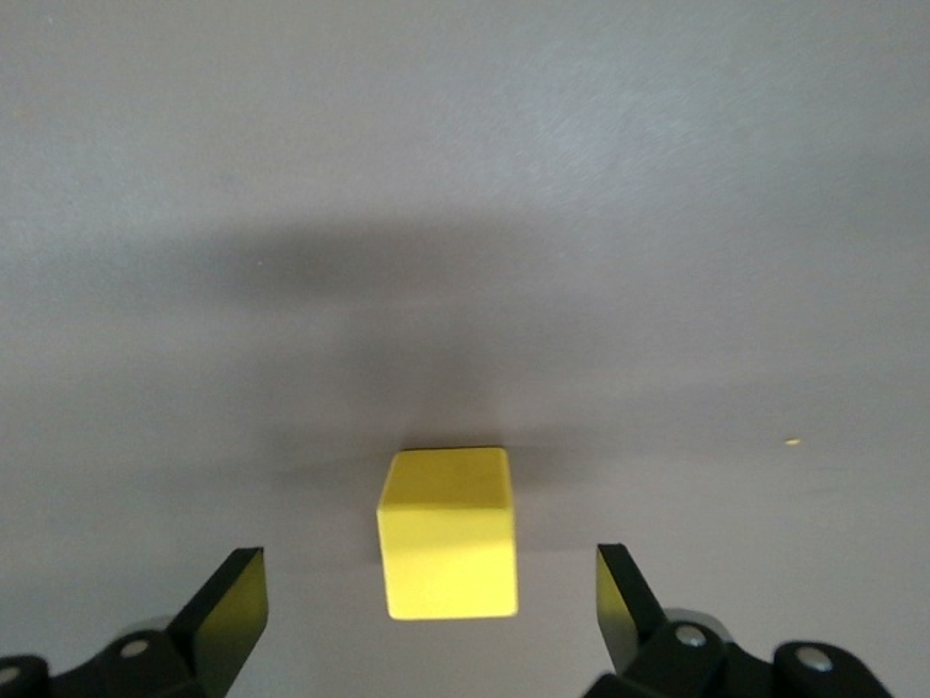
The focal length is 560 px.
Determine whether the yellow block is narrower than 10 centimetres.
yes
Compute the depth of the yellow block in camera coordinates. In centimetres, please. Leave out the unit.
21.1
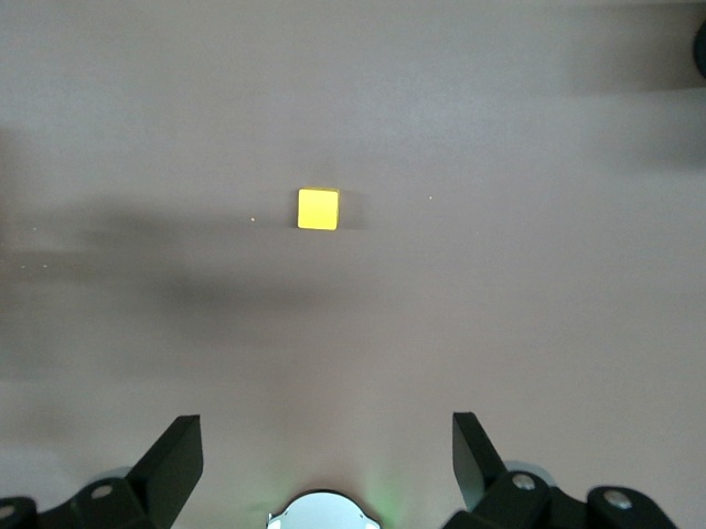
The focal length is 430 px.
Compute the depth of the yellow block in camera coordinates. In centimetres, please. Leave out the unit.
53.9
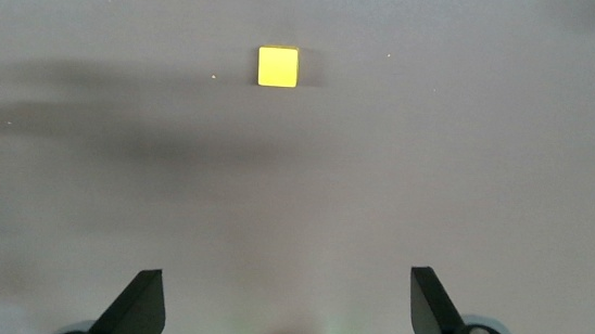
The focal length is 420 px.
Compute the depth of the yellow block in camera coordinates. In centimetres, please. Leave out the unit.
53.9
